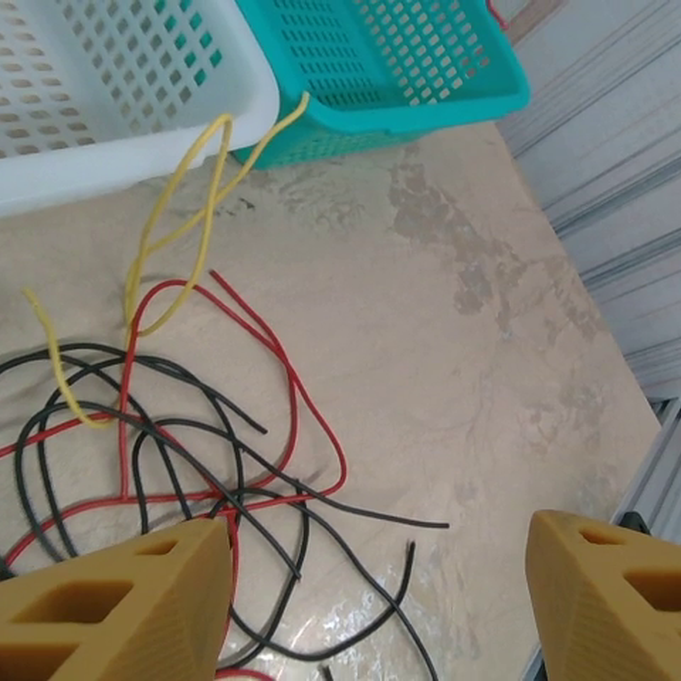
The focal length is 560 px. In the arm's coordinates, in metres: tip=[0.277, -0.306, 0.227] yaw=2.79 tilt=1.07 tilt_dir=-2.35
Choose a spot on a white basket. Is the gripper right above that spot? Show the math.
White basket: pixel (57, 100)
Where the gripper would land: (84, 582)
Gap right in the picture: about -0.071 m
Gap up in the picture: about 0.241 m
Picture right, in the arm's axes = (cos(yaw), sin(yaw)) = (cos(2.79), sin(2.79)) = (-0.939, 0.344)
Picture up, in the arm's axes = (-sin(yaw), cos(yaw)) = (-0.344, -0.939)
Move = gap right * picture right + gap up * picture up = -0.071 * (-0.939, 0.344) + 0.241 * (-0.344, -0.939) = (-0.016, -0.251) m
Goal = tip + move = (0.277, -0.306) + (-0.016, -0.251) = (0.261, -0.557) m
Length of the move = sqrt((-0.016)^2 + (-0.251)^2) = 0.252 m
Lined up (within 0.02 m)? 0.252 >= 0.02, so no
